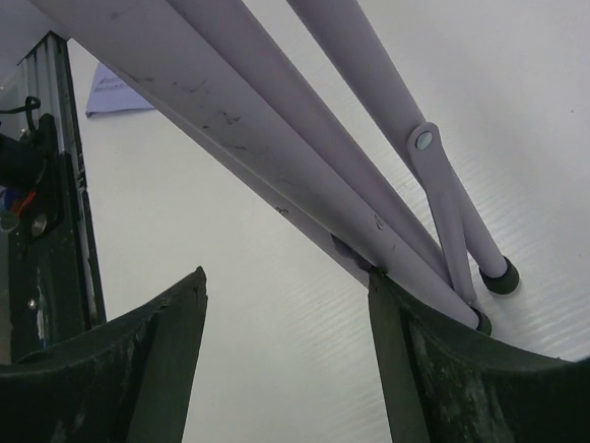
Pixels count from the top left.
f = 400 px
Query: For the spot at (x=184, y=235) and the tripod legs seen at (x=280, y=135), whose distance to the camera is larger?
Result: spot at (x=184, y=235)
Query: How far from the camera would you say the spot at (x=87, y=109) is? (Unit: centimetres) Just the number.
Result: 53.7
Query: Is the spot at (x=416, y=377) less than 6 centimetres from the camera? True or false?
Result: false
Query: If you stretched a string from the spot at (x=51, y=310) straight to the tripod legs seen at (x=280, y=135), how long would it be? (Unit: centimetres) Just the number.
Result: 46.6
